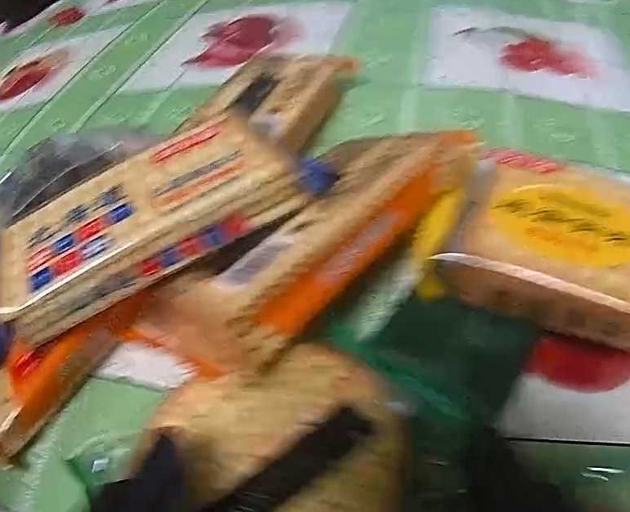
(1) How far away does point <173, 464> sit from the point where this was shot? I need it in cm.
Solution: about 9.4 centimetres
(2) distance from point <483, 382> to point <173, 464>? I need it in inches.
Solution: about 3.6 inches
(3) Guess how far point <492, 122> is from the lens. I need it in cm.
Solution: about 23.6 centimetres
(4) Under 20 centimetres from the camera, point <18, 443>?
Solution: yes
